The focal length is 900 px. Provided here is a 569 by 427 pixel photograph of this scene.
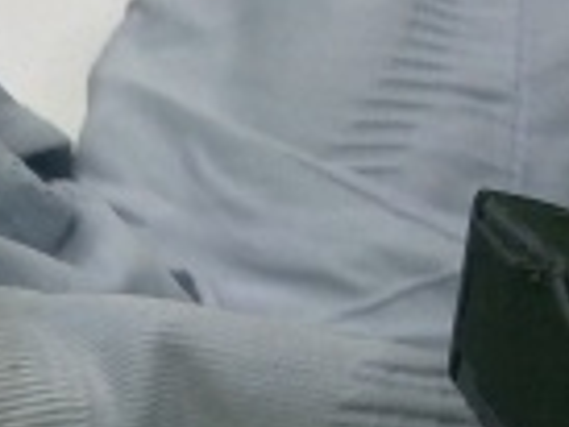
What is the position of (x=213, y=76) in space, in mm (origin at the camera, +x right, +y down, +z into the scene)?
(-18, -34, 230)

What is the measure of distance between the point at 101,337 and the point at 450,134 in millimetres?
114

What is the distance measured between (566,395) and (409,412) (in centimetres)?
4.8

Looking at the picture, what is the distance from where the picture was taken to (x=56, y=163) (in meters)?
0.221

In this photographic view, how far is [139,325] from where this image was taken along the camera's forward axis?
5.19 inches

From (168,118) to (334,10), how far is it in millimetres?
50

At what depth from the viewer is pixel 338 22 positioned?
0.760 ft

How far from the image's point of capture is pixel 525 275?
98mm

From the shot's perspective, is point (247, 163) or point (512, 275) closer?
point (512, 275)

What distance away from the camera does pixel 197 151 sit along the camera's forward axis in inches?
8.64

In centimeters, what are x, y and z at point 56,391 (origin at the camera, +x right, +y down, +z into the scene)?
(-3.2, 2.5, 12.1)

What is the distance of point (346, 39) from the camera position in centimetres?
22.9

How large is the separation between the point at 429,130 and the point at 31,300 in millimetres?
113

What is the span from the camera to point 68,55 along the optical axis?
0.363m

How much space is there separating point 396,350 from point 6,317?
2.34 inches

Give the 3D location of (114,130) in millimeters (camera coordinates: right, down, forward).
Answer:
(-43, -21, 226)

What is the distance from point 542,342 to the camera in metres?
0.094

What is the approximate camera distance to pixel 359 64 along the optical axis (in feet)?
0.740

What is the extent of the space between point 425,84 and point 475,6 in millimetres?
26
